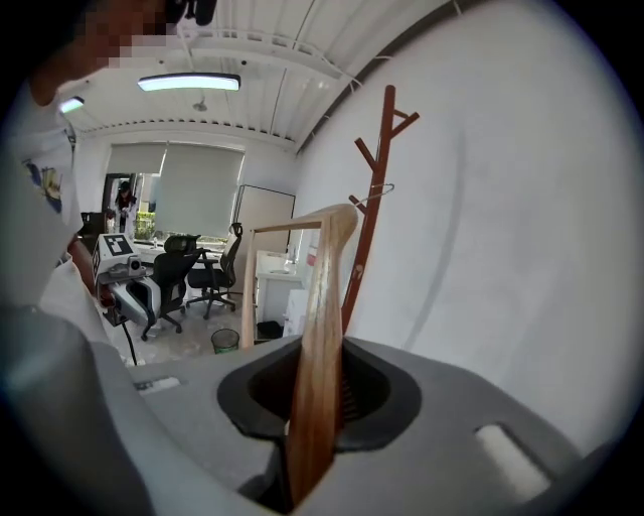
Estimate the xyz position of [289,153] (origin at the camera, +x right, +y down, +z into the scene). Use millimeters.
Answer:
(-679, -2104, 2693)

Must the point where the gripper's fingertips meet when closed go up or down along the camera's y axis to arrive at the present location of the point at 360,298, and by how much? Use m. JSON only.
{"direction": "down", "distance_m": 0.163}

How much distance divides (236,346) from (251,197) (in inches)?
86.99

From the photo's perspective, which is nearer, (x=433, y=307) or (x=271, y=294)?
(x=433, y=307)

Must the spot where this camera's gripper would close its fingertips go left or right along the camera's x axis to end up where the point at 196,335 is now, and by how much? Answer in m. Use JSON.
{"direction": "left", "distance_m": 1.290}

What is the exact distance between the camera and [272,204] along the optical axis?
2.47 metres

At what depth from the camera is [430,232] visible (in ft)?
1.51

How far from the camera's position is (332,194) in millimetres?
1224

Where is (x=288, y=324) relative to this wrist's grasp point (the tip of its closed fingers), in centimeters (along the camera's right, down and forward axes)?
(-20.2, 35.4, 75.8)

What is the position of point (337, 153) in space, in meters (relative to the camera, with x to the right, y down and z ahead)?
(0.137, -0.950, 1.229)

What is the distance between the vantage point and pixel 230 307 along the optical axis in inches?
72.33

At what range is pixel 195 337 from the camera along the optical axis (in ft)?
3.79

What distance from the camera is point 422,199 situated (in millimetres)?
497

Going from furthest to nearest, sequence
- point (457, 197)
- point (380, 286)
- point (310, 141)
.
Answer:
point (310, 141), point (380, 286), point (457, 197)

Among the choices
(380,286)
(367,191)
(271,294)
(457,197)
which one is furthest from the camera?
(271,294)

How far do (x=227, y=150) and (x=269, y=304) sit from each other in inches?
119.84

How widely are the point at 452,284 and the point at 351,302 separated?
0.32 meters

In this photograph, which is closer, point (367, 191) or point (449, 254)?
point (449, 254)

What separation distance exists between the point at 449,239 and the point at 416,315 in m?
0.28

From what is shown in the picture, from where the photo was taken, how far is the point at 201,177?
2246 mm

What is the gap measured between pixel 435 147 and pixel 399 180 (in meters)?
0.21

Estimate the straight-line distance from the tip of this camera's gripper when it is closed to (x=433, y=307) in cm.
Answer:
49.0

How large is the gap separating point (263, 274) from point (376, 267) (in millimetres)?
1002

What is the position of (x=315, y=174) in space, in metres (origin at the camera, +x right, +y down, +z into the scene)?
(-0.090, -1.021, 1.739)

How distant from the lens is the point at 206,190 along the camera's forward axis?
7.669 ft

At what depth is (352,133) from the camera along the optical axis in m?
1.02

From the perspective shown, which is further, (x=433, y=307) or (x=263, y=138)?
(x=263, y=138)
